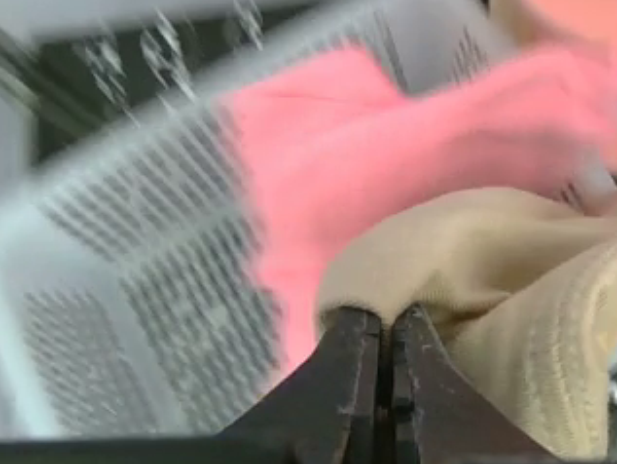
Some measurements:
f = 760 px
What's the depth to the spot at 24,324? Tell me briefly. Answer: Approximately 49.5 cm.
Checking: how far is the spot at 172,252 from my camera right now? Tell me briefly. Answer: Somewhere near 55.8 cm.
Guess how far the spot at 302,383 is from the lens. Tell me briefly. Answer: The depth is 9.7 cm.
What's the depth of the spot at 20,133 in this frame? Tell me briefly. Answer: 62.6 cm from the camera.
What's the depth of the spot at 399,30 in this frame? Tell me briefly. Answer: Maybe 46.9 cm.
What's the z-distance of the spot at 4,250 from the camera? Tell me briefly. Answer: It's about 50.5 cm away.
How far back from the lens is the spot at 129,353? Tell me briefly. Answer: Around 54.2 cm.
